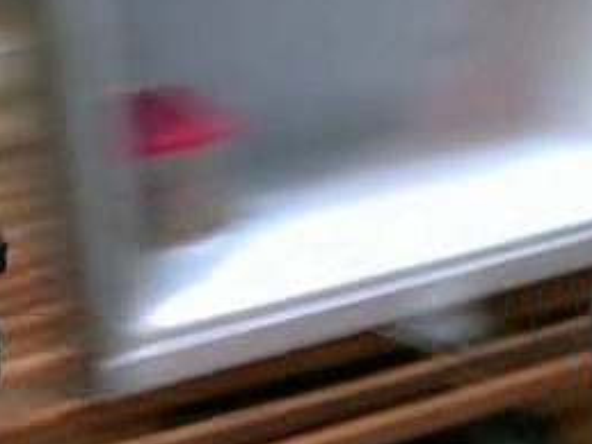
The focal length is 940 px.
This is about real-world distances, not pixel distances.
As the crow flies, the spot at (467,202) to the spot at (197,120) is 168 mm.
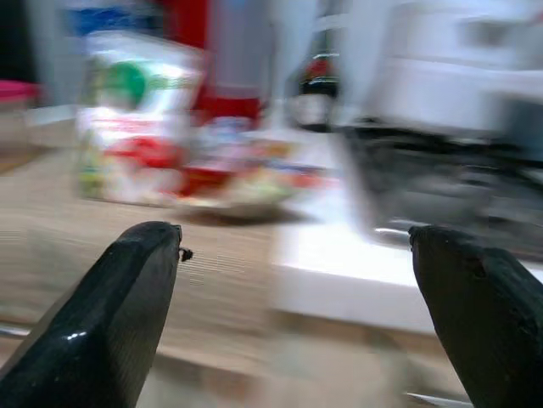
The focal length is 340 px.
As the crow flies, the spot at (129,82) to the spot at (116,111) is 24 mm.
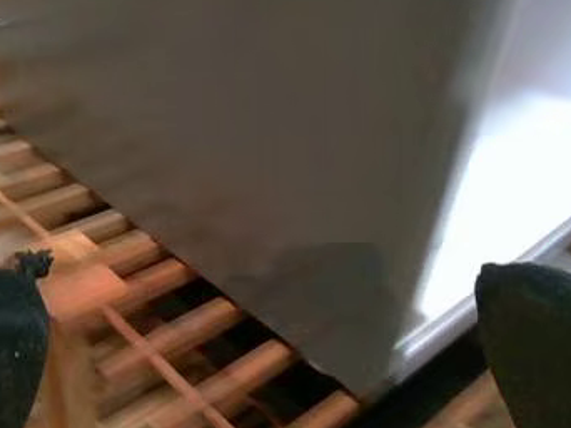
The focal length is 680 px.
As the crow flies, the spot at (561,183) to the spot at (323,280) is 242 mm.
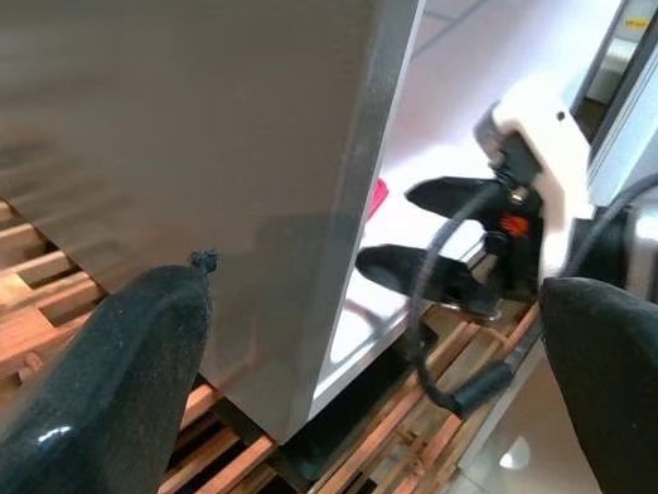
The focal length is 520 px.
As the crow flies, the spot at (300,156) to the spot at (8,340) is 222 mm.
